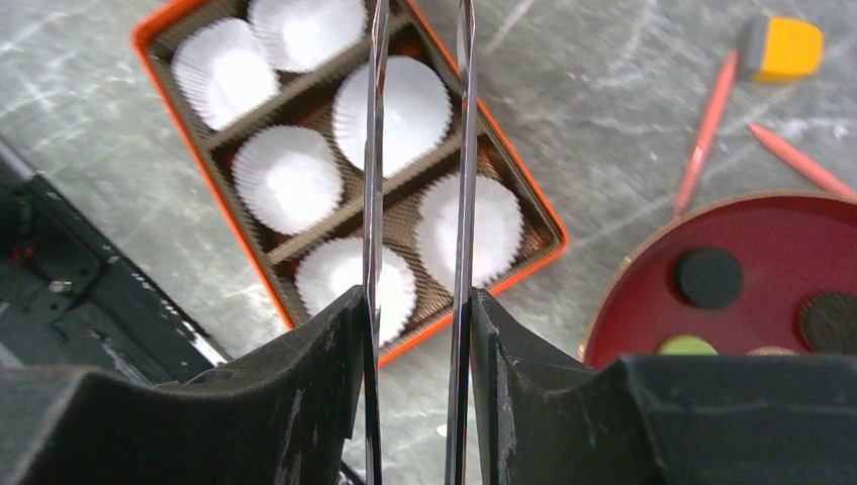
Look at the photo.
If a printed copy of the photo were rotated by 180 degrees twice, where would the red plate @ (786, 232) be, right or left?
Answer: right
Is it true that the part of the red plate @ (786, 232) is anywhere but the left half of the image?
Answer: yes
